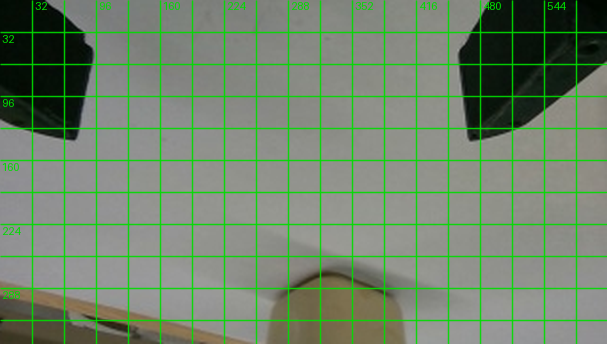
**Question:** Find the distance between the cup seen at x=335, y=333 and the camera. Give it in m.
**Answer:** The cup seen at x=335, y=333 is at a depth of 0.258 m.

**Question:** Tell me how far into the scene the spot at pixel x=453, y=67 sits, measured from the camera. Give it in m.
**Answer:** The spot at pixel x=453, y=67 is at a depth of 0.158 m.

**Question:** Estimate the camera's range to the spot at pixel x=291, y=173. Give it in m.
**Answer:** The spot at pixel x=291, y=173 sits 0.214 m from the camera.

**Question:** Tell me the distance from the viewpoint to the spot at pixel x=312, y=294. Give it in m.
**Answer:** From where the picture was taken, the spot at pixel x=312, y=294 is about 0.282 m away.

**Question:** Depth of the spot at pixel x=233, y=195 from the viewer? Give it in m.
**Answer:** The image puts the spot at pixel x=233, y=195 at a depth of 0.232 m.

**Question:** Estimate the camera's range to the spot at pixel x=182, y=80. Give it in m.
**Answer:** The spot at pixel x=182, y=80 appears at a camera distance of 0.172 m.

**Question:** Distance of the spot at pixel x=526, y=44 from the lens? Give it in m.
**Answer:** Measured from the camera, the spot at pixel x=526, y=44 is 0.065 m away.

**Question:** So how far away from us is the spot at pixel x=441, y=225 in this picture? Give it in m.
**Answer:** In camera coordinates, the spot at pixel x=441, y=225 has a depth of 0.242 m.

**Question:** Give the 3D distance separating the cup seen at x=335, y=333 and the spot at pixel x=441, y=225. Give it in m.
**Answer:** Measured point to point, the cup seen at x=335, y=333 and the spot at pixel x=441, y=225 are 0.093 m apart.

